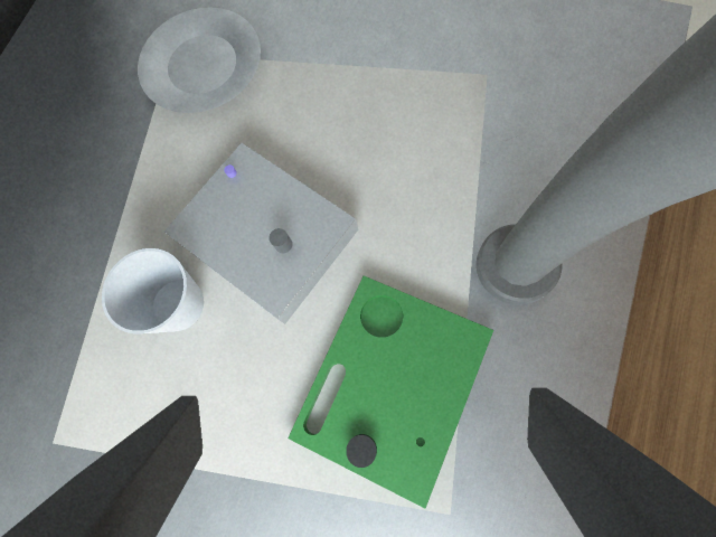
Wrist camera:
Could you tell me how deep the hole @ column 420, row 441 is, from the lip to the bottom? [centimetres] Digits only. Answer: 0.5
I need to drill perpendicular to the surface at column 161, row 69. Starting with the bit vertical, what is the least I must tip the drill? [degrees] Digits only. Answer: 23
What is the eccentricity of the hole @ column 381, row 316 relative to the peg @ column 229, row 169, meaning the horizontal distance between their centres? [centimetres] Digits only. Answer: 24.6
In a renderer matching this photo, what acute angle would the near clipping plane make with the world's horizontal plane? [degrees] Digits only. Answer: 17
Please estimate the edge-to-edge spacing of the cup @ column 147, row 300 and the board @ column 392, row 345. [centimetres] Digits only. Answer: 15.4
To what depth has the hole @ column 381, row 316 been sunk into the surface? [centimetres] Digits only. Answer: 1.0
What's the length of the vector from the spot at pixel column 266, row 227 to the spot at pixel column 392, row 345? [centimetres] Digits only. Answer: 19.4
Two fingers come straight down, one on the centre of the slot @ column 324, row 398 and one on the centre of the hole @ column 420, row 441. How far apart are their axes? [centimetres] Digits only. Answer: 10.7
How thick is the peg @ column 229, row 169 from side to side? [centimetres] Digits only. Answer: 1.2
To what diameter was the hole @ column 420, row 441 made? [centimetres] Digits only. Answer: 0.9
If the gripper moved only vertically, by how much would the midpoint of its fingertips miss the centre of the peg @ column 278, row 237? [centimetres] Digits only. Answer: 20.8
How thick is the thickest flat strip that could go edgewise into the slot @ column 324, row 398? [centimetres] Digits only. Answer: 2.0
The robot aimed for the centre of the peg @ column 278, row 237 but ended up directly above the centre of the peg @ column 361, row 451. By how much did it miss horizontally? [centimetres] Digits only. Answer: 23.4
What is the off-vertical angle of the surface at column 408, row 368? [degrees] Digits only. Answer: 90
